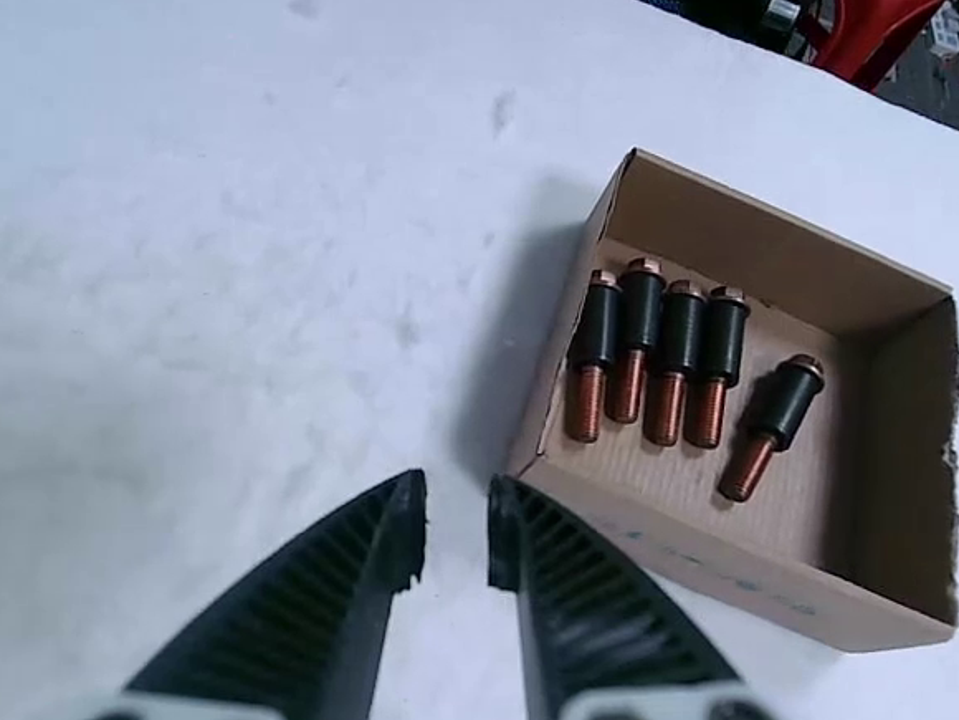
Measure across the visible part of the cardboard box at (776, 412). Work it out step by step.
Actual size ≈ 14.3 cm
Edge pixels: (700, 591), (849, 243)
Apparent size = √((849 − 700)² + (591 − 243)²) = 379 px
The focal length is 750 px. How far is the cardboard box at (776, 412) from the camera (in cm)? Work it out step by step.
Distance from the camera = focal length × actual size / apparent size = 750 × 14.3 / 379 = 28.3 cm
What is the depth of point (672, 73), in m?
0.393
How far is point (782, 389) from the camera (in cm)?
29.8
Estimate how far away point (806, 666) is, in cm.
26.6
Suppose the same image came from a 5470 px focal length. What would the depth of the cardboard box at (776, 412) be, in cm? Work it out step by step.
Distance from the camera = focal length × actual size / apparent size = 5470 × 14.3 / 379 = 206.4 cm
